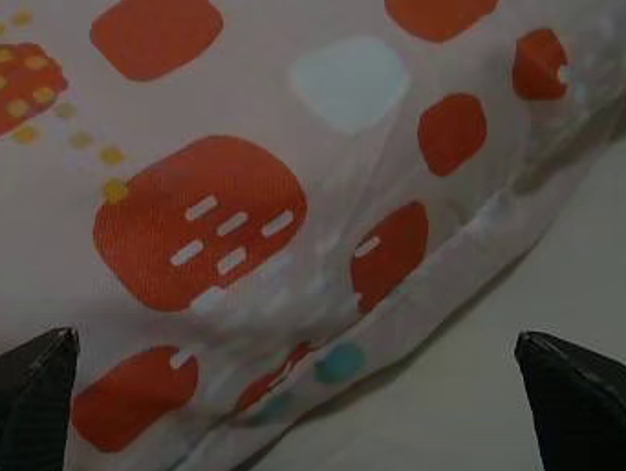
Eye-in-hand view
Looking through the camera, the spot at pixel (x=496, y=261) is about 0.248 m away.
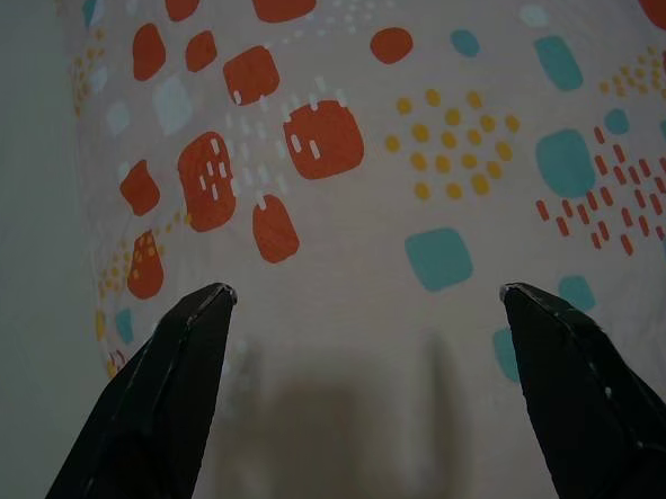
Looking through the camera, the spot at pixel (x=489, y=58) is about 0.212 m away.
